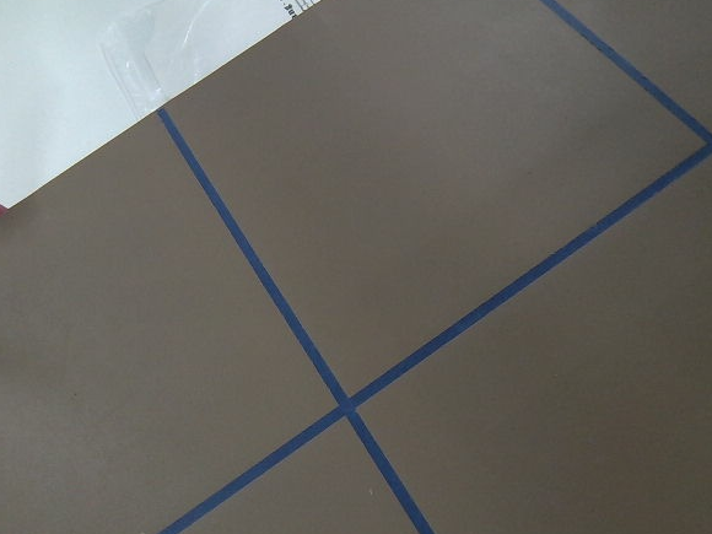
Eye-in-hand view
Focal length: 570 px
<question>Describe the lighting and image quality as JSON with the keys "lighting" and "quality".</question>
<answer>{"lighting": "dim", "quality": "slightly soft and grainy"}</answer>
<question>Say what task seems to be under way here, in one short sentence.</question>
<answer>No clear task is visible, though the camera seems to be looking over a marked-out work surface.</answer>
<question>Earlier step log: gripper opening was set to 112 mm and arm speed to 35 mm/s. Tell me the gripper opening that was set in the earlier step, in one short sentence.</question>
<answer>The gripper opening was set to 112 mm.</answer>
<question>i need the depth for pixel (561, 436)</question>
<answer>44.6 centimetres</answer>
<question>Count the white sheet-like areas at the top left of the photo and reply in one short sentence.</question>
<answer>There is one white sheet-like area at the top left.</answer>
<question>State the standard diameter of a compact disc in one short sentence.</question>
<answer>A standard compact disc is 12 centimetres in diameter.</answer>
